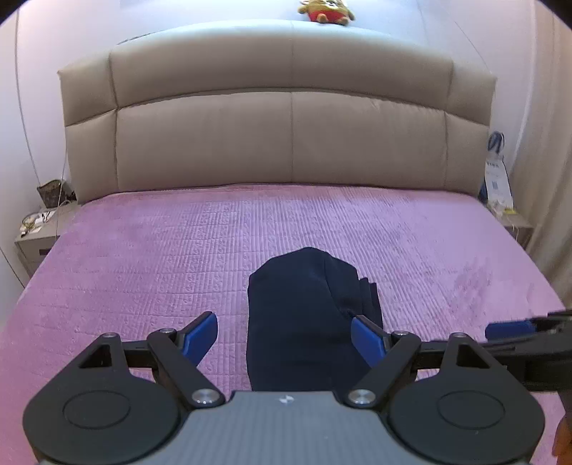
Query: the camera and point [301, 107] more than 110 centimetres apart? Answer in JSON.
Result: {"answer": false}
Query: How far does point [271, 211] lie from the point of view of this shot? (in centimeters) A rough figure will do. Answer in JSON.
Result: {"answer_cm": 66}
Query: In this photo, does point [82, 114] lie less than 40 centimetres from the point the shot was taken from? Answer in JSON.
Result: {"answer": false}
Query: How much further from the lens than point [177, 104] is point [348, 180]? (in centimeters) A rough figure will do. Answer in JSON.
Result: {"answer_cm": 18}
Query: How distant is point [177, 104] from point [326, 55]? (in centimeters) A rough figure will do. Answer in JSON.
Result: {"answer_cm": 47}
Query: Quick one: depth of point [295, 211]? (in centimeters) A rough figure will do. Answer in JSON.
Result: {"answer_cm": 67}
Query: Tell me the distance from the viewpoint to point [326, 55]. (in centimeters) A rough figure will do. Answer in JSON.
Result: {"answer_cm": 65}
